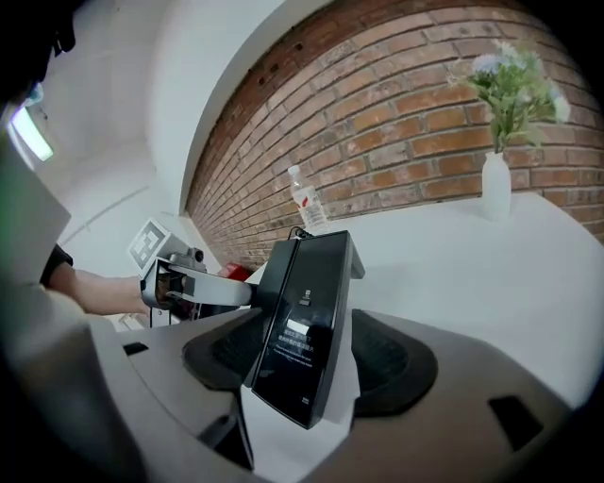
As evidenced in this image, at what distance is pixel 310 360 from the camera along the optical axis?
9.8cm

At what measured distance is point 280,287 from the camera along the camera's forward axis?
0.17m

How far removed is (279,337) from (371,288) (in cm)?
15.4

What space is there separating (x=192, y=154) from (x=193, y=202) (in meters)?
0.99

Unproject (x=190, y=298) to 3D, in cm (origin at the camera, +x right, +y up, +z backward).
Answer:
(-12.6, -6.4, -12.8)

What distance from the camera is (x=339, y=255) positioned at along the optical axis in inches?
5.85

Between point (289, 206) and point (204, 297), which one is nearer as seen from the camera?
point (204, 297)

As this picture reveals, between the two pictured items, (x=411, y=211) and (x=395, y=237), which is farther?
(x=411, y=211)

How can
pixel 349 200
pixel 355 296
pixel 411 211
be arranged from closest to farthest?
pixel 355 296
pixel 411 211
pixel 349 200

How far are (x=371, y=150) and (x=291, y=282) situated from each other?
416 mm

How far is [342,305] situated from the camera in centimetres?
11.9

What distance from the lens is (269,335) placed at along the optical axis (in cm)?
13.4

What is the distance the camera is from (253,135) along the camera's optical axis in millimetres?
532

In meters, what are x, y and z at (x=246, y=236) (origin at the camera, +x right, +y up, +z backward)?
(-0.436, 0.036, -1.061)

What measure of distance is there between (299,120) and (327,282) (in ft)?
1.73

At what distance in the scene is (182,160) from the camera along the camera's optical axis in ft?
2.46

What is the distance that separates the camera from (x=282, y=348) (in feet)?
0.38
